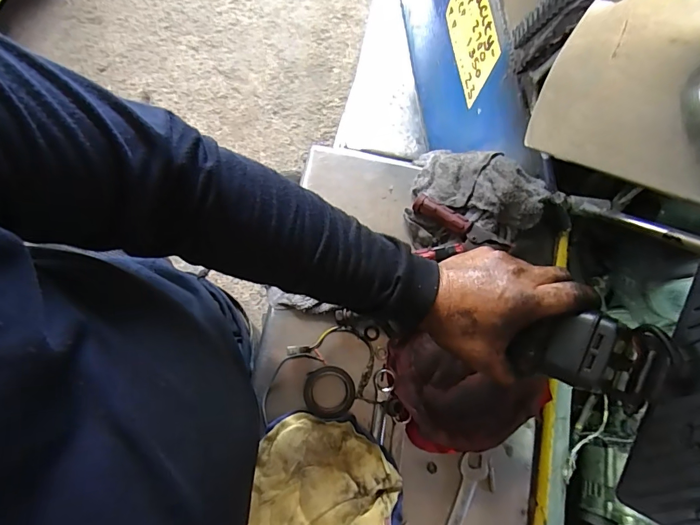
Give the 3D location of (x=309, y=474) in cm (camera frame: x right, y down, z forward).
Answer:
(-4.2, 21.8, 42.5)

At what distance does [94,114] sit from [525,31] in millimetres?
492

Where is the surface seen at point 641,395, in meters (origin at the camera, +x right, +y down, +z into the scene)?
(0.246, 0.112, 0.355)

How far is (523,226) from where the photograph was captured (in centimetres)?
49.2

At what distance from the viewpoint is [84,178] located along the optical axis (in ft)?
0.739

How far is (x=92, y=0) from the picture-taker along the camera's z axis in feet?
5.150

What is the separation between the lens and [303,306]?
0.470 meters

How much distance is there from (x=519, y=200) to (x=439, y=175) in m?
0.096

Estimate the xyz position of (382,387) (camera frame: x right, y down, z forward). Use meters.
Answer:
(0.035, 0.138, 0.458)

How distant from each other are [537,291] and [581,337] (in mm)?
49

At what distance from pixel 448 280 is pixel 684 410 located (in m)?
0.207

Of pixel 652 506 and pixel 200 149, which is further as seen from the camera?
pixel 652 506

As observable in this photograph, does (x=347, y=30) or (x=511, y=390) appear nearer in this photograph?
(x=511, y=390)

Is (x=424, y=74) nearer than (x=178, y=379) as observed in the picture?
No

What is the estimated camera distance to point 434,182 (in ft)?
1.664

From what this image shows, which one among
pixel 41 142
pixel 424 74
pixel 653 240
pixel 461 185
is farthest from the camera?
pixel 424 74

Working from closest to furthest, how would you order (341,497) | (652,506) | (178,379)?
1. (178,379)
2. (652,506)
3. (341,497)

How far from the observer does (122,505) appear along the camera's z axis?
208 mm

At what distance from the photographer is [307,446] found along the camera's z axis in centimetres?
43.2

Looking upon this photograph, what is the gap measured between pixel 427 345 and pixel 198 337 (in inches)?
9.67

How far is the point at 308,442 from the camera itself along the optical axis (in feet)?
1.423

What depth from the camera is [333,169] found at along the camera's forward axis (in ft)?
1.689

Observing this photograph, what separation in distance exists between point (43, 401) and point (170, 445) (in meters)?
0.080
